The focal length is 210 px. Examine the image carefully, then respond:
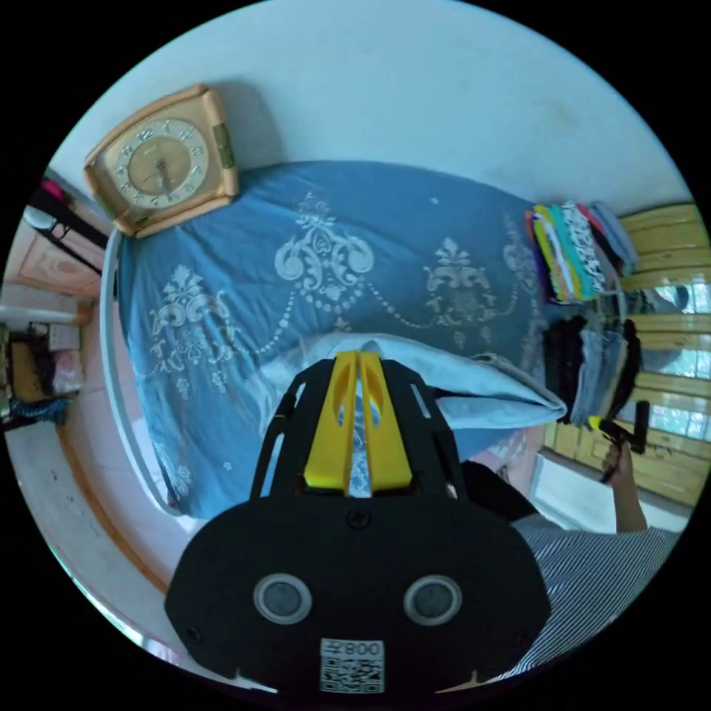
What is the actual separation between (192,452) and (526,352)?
1219 mm

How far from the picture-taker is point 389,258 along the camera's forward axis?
1.841 feet

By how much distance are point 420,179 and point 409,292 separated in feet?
1.573

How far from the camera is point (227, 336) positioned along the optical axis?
47.9cm

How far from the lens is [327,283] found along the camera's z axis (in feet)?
1.738

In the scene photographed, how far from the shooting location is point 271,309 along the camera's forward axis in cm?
50.2

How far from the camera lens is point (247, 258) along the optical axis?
0.481 metres

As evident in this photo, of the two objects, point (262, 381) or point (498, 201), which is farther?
point (498, 201)

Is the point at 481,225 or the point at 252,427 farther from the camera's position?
the point at 481,225

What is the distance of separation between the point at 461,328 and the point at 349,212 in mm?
500

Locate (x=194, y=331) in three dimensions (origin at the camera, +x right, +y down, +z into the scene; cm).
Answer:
(-44.9, -8.0, 45.6)

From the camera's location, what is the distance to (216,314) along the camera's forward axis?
468 millimetres

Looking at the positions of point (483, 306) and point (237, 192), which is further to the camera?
point (483, 306)

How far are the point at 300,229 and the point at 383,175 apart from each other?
0.367m

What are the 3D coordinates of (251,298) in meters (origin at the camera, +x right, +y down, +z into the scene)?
(-0.285, -0.163, 0.490)

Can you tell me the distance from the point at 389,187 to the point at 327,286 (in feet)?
1.409

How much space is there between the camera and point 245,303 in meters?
0.487

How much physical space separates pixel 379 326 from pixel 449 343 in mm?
229

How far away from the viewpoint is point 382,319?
560 millimetres

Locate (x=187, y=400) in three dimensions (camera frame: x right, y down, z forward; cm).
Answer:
(-47.7, 10.9, 45.0)

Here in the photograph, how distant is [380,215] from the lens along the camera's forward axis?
21.68 inches
